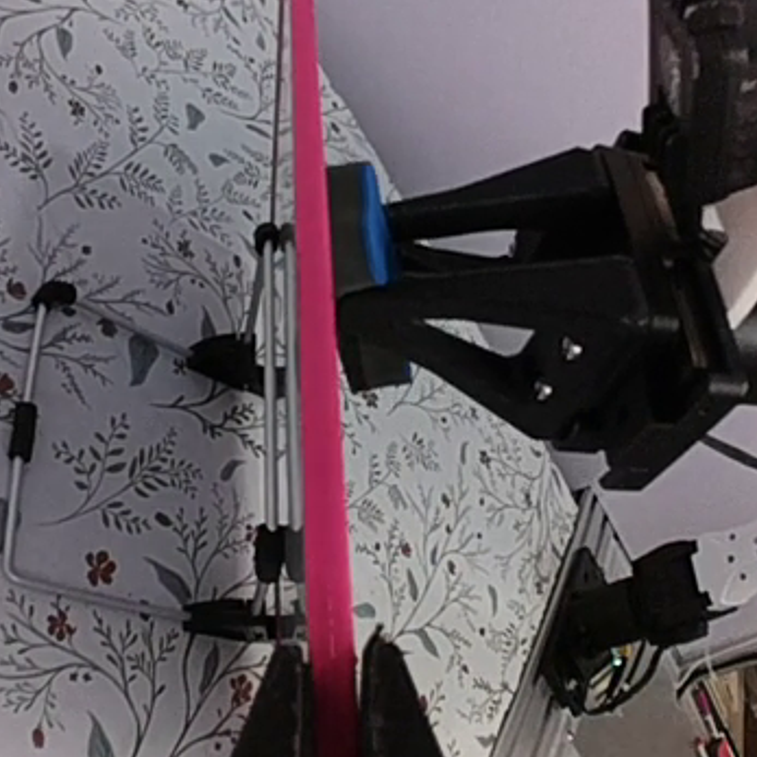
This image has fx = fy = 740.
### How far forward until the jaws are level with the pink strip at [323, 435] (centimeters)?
2.9 centimeters from the fingertips.

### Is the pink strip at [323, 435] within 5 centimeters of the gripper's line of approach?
Yes.

